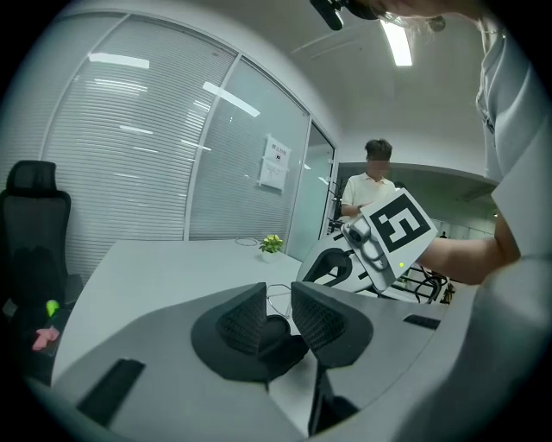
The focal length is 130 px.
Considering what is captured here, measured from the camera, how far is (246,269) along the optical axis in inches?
22.82

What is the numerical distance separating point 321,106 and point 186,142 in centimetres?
195.3

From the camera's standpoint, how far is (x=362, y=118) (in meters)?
1.890

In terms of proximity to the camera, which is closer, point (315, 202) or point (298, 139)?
point (298, 139)

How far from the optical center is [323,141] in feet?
5.942

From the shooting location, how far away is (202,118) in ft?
2.183

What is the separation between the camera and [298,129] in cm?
131.0

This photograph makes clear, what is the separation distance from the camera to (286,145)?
1.234 metres

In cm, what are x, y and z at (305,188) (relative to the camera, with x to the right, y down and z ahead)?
(39.1, -42.1, 167.6)

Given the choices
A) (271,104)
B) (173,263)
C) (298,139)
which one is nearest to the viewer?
(173,263)

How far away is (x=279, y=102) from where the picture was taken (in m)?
1.044

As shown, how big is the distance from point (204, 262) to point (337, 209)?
218.1 centimetres

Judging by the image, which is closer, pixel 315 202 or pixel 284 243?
pixel 284 243

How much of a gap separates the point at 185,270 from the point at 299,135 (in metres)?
1.613

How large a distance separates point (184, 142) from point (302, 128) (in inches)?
50.86

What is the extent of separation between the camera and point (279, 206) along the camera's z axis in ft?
4.394

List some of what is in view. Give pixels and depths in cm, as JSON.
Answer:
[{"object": "dark case", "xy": [279, 333], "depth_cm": 24.9}]

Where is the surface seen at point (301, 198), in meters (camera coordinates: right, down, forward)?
(0.325, -0.287, 1.648)
